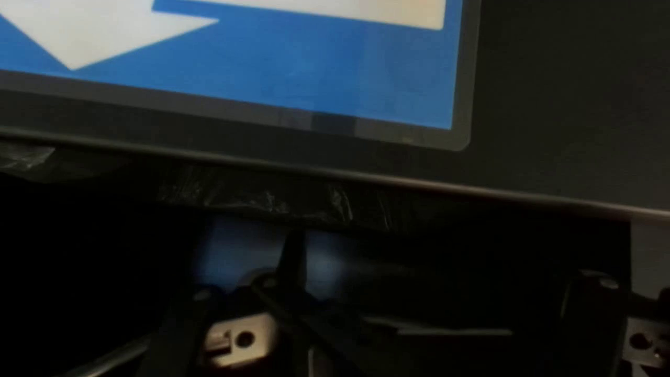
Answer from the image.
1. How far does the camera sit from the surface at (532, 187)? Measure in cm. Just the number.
13.2
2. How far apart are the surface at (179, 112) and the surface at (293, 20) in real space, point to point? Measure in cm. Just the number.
5.3
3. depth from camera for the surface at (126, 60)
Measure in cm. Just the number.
13.8
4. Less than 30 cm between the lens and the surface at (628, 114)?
Yep
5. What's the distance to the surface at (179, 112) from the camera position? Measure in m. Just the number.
0.136
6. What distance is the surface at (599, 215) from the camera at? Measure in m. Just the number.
0.135
